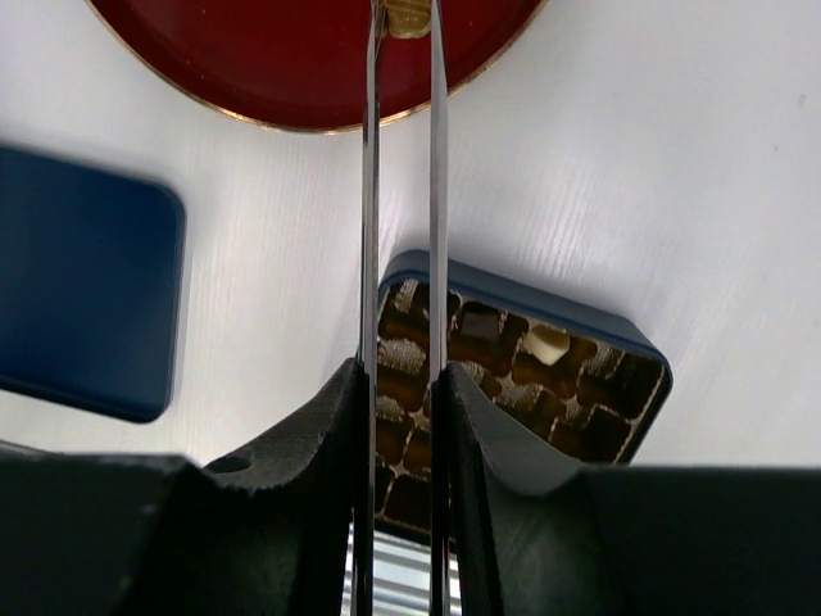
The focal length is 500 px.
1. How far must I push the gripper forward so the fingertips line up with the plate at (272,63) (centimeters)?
Approx. 21.9cm.
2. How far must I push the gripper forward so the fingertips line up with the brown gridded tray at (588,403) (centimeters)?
Approx. 7.9cm.
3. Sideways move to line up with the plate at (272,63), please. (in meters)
0.081m left.
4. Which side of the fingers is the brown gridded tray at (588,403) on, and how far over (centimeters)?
11.6cm right.
